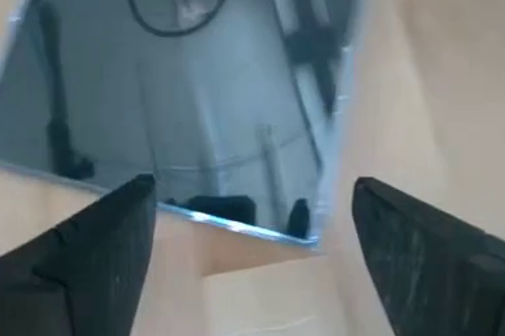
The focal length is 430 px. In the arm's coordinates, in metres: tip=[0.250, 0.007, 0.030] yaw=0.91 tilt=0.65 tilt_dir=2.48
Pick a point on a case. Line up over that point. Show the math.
Case: at (191, 53)
Where the gripper would land: (245, 219)
Gap right in the picture ≈ -0.019 m
Gap up in the picture ≈ 0.061 m
Picture right, in the arm's axes = (cos(yaw), sin(yaw)) = (cos(0.91), sin(0.91)) = (0.614, 0.790)
Picture up, in the arm's axes = (-sin(yaw), cos(yaw)) = (-0.790, 0.614)
Move = gap right × picture right + gap up × picture up = -0.019 × (0.614, 0.790) + 0.061 × (-0.790, 0.614) = (-0.060, 0.022) m
Target = tip + move = (0.250, 0.007) + (-0.060, 0.022) = (0.190, 0.029) m
Length of the move = √((-0.060)² + 0.022²) = 0.064 m
Lined up to begin with (within 0.02 m)? 0.064 ≥ 0.02, so no
